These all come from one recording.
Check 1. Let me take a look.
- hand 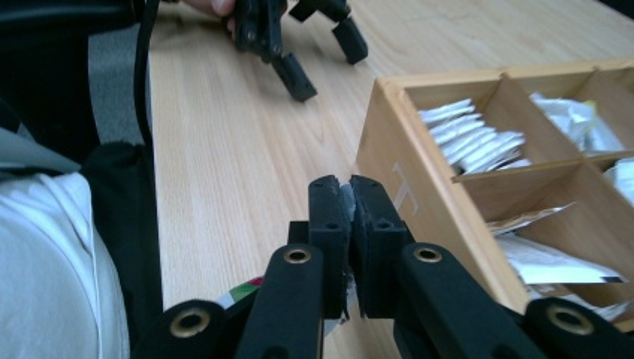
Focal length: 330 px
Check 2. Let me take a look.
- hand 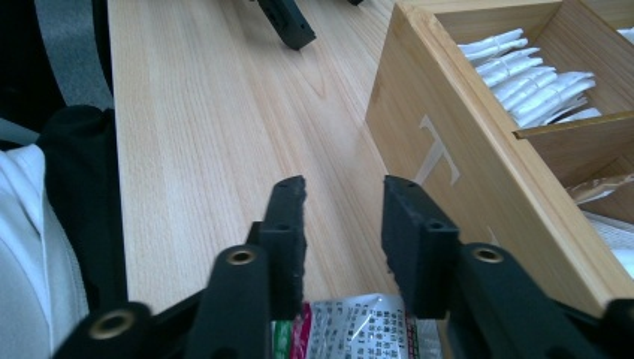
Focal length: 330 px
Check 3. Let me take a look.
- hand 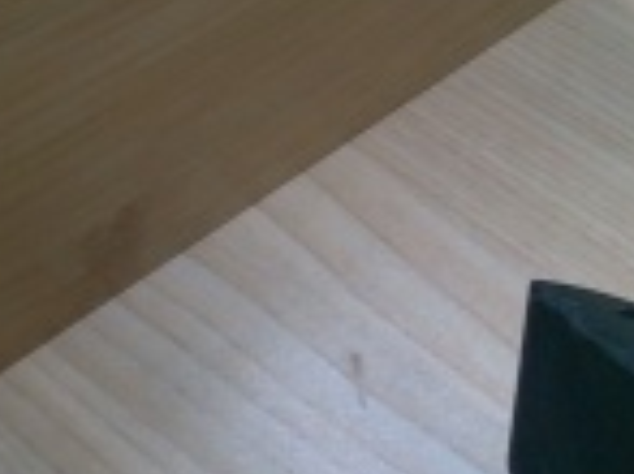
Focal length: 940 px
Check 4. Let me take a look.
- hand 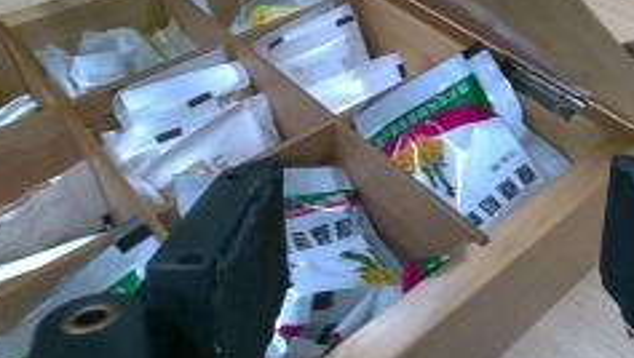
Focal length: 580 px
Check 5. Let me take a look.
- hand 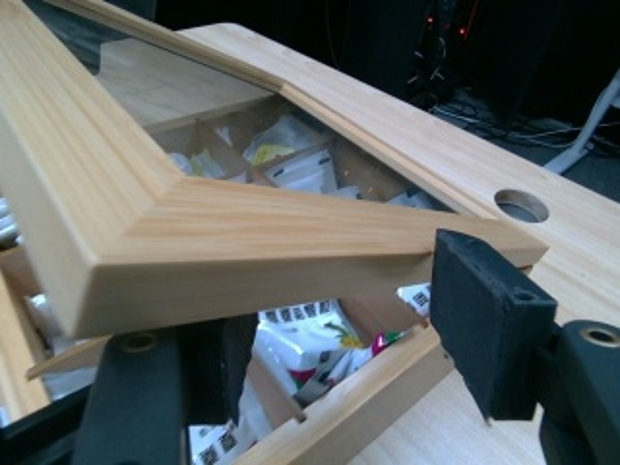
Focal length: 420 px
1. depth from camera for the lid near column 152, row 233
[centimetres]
6.3 cm
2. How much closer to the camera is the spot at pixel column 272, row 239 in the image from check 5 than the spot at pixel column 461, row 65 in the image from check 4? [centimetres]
14.6 cm
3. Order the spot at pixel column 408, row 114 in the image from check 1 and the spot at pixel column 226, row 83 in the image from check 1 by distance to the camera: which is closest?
The spot at pixel column 408, row 114 in the image from check 1
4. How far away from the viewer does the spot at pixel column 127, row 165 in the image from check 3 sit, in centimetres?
13.2 cm
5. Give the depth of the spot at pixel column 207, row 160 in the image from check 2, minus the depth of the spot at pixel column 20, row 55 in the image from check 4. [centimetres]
-6.7 cm
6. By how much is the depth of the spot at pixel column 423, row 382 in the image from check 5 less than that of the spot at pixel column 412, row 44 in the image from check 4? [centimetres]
4.4 cm
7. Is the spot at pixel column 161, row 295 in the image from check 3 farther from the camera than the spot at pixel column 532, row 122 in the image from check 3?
Nope
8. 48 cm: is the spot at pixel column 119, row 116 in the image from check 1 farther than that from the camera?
Yep
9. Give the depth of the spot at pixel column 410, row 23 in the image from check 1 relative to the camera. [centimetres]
38.6 cm
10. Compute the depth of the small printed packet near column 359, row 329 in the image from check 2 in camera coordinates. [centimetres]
12.6 cm
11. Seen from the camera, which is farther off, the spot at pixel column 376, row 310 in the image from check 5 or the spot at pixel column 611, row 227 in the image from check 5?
The spot at pixel column 611, row 227 in the image from check 5
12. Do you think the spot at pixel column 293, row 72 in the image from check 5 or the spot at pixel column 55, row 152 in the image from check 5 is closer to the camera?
The spot at pixel column 55, row 152 in the image from check 5
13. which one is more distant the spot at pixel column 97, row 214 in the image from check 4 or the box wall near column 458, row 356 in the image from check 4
The spot at pixel column 97, row 214 in the image from check 4
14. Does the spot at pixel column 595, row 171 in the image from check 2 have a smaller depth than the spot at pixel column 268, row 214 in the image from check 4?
Nope
